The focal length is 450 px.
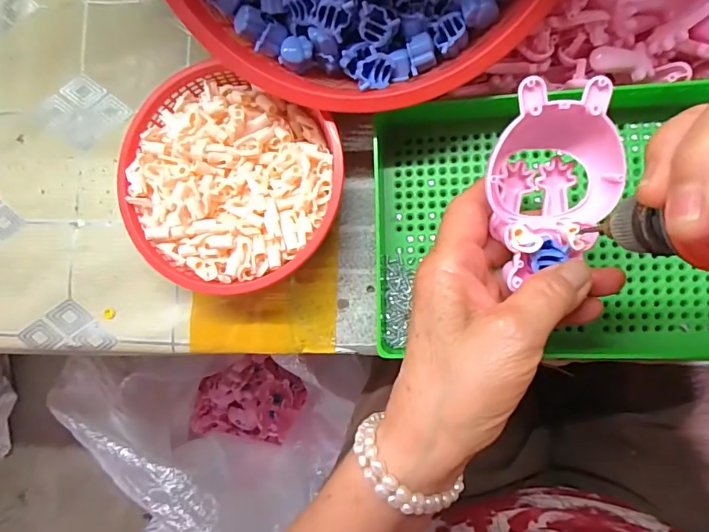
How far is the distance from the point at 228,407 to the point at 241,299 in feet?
1.86

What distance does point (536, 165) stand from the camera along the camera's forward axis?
0.23 meters

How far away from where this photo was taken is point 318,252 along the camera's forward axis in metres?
0.30

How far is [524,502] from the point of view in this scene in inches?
12.67

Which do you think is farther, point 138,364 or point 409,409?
point 138,364

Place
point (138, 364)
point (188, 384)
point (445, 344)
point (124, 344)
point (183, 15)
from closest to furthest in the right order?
point (445, 344) → point (183, 15) → point (124, 344) → point (138, 364) → point (188, 384)

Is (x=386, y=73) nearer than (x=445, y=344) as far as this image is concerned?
No

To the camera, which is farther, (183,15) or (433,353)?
(183,15)

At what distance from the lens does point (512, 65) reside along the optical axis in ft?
0.84

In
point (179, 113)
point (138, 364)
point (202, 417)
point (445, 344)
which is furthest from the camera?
point (202, 417)

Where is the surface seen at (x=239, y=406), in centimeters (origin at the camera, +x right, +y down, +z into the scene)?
(-20.3, 24.8, 79.4)

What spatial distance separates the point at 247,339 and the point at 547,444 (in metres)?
0.27

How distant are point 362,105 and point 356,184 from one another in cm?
6.5

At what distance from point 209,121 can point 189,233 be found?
0.222 ft

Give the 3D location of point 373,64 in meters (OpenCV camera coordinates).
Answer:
(0.010, -0.108, 0.243)

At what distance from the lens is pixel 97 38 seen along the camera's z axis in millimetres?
337

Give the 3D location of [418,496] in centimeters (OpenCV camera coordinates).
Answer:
(2.7, 9.9, 19.3)

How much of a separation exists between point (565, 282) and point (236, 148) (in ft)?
0.64

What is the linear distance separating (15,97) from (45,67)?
0.103ft

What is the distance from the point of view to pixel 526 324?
0.18m

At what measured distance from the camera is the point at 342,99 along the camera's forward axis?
24.3cm

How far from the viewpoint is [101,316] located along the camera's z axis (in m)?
0.32

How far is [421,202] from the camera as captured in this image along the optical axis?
28.4 cm
